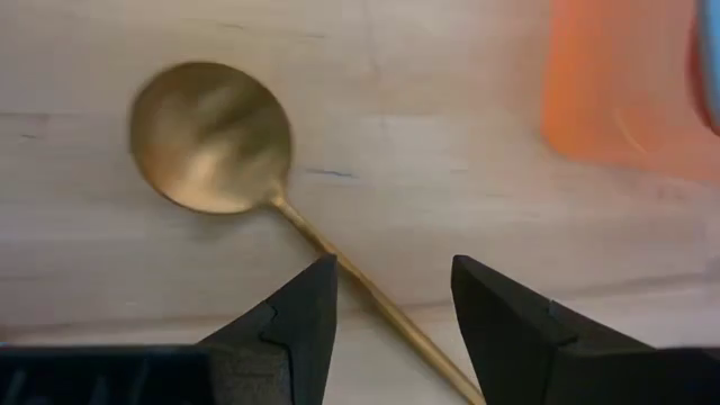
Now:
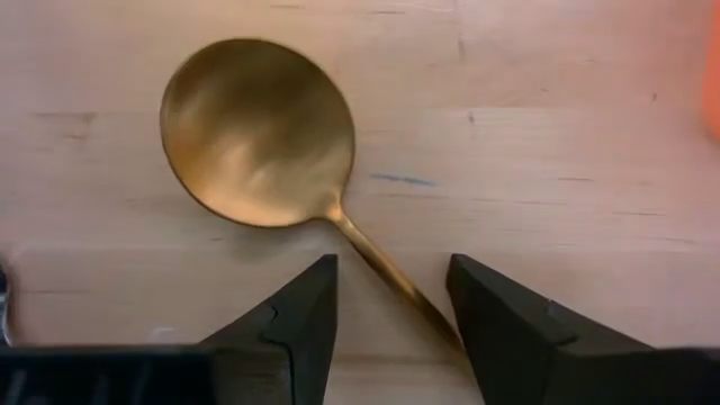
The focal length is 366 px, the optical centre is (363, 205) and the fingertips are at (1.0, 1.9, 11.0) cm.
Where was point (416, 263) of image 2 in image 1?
[344, 239]
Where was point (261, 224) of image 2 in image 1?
[217, 212]
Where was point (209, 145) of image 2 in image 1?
[171, 149]
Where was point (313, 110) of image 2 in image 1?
[259, 119]
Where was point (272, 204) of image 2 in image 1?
[226, 195]
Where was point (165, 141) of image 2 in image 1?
[133, 145]
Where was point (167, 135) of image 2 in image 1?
[133, 140]
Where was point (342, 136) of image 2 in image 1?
[281, 139]
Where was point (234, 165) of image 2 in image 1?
[192, 165]
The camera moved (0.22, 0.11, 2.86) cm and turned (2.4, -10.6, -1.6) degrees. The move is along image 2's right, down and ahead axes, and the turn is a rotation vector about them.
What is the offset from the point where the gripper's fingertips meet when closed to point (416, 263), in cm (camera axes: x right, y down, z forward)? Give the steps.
In image 1: (344, 239)
Lens distortion: small
Without the rotation = (344, 239) rotated by (-2.4, 10.6, 1.6) degrees = (411, 255)
Shift in y = 255 − 263 = -8 px, too small to triangulate
Depth ≈ 10.7 cm
Right of the camera = (x − centre x) × depth / focal length = (416 − 363) × 10.7 / 366 = 1.5 cm
Down from the camera = (y − centre y) × depth / focal length = (263 − 205) × 10.7 / 366 = 1.7 cm
Offset = (right, down, depth) − fingertips = (1.5, 1.7, 10.7) − (1.0, 1.9, 11.0) = (0.5, -0.2, -0.3) cm
Would the fingertips close on that exact spot? yes
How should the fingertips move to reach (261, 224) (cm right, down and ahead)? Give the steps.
In image 1: (217, 212)
Lens distortion: small
Without the rotation = (217, 212) rotated by (-2.4, 10.6, 1.6) degrees = (290, 224)
Shift in x = 290 − 261 = 29 px
Pixels from centre = 290 − 363 = -73 px
Depth = (focal length × move right − pixels from centre × move ahead) / shift = (366 × 0.22 − (-73) × 2.86) / 29 = (80.52 − (-208.78)) / 29 = 289.3 / 29 = 10.0 cm
Right of the camera = (x − centre x) × depth / focal length = (261 − 363) × 10.0 / 366 = -2.8 cm
Down from the camera = (y − centre y) × depth / focal length = (224 − 205) × 10.0 / 366 = 0.5 cm
Offset = (right, down, depth) − fingertips = (-2.8, 0.5, 10.0) − (1.0, 1.9, 11.0) = (-3.8, -1.4, -1.0) cm
Would the fingertips close on that exact spot? maybe
